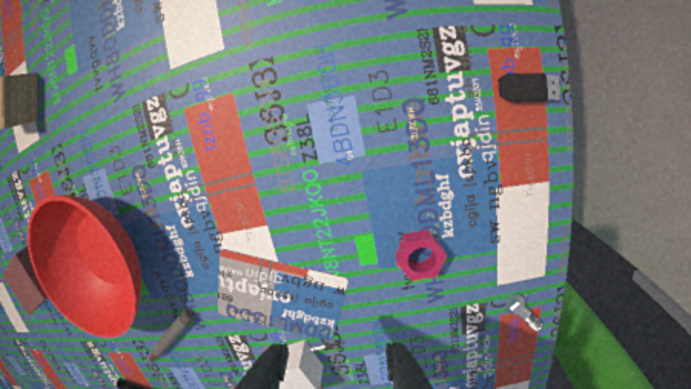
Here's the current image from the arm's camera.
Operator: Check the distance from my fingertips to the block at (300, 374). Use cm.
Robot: approximately 9.1cm
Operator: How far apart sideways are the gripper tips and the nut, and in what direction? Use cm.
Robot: right 4.9cm
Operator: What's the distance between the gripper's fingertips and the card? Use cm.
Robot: approximately 9.3cm
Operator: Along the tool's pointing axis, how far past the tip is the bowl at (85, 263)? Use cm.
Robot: approximately 8.0cm
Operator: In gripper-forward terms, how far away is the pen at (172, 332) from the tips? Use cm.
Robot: approximately 7.1cm
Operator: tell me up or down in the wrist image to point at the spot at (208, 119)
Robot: up
